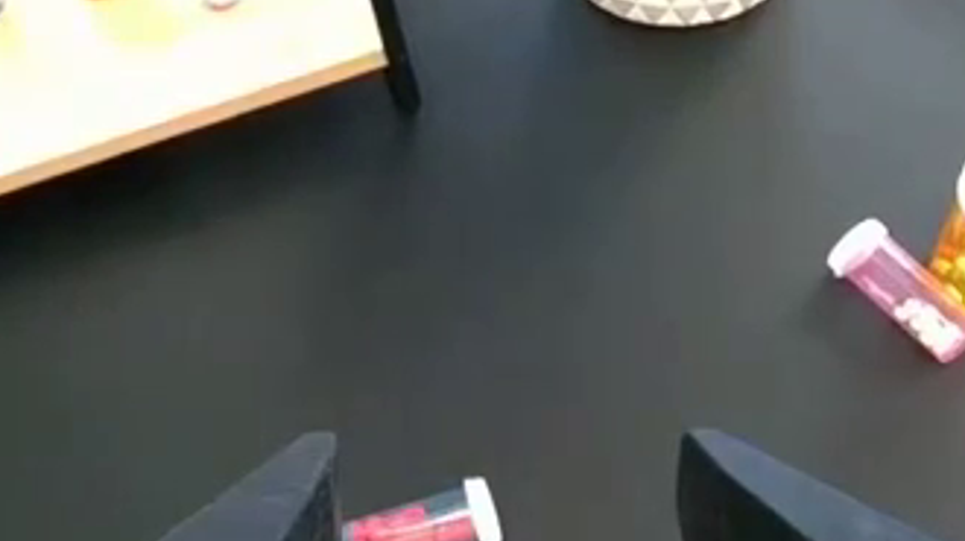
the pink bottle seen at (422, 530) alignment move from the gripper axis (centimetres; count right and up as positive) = [-1.9, -15.0]
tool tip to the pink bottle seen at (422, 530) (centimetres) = 27.1
